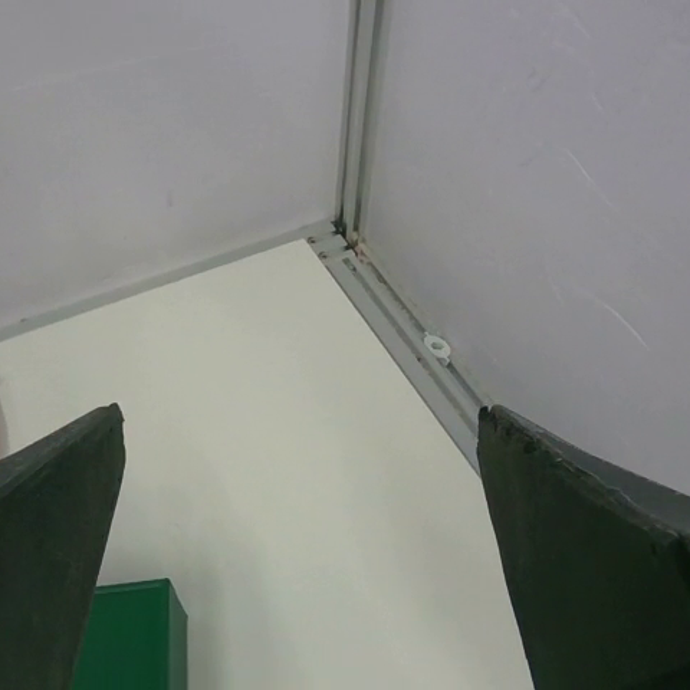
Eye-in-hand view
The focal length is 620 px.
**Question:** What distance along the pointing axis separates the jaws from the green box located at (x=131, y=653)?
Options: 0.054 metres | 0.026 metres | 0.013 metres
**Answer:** 0.013 metres

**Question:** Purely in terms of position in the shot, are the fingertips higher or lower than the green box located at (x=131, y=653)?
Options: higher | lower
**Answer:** higher

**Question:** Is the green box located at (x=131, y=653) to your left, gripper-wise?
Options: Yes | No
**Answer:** Yes

